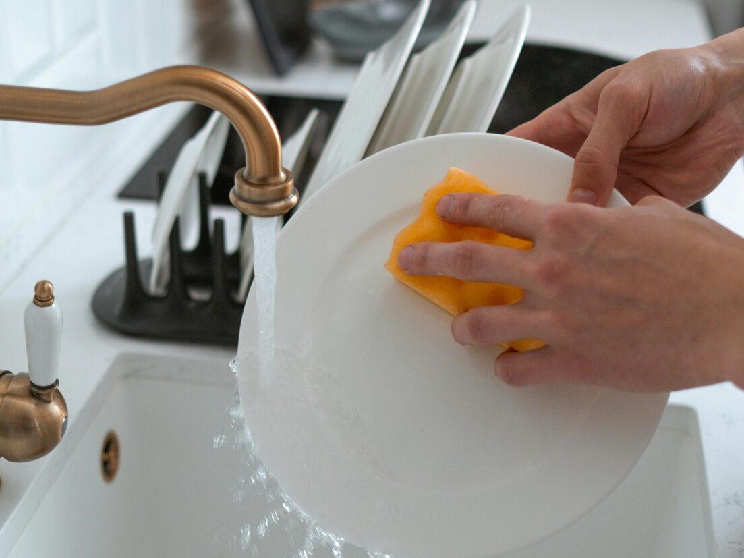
Let me know the depth of the yellow-orange dish sponge at pixel x=456, y=233. (Unit: mm) -> About 806 millimeters from the camera.
Let me know the depth of the white ceramic plate at pixel x=417, y=386. (Unit: mm) -> About 827 millimeters from the camera.
Let me know the depth of pixel x=203, y=440. (Unit: mm) -> About 993 millimeters from the camera.
Let me know the depth of pixel x=174, y=407. (Unit: mm) -> About 994 millimeters from the camera.
Let me know the depth of pixel x=678, y=80. (Unit: mm) -> About 876 millimeters from the camera.
Let me know the depth of pixel x=608, y=301. (Unit: mm) -> About 725 millimeters from the camera.
